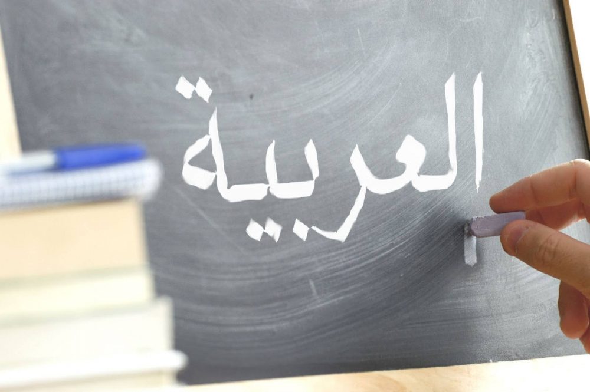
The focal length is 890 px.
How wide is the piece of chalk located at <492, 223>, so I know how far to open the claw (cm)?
I'd put it at 1.0 centimeters.

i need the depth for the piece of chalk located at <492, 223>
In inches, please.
Approximately 17.8 inches.

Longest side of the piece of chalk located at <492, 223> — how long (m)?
It's about 0.029 meters long.

